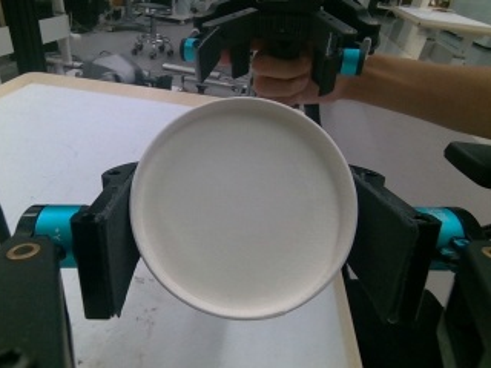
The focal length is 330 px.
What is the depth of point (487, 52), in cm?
414.6
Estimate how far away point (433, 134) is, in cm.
220.1
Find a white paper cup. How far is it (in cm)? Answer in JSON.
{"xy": [243, 204], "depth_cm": 9.0}
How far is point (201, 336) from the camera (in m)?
0.238
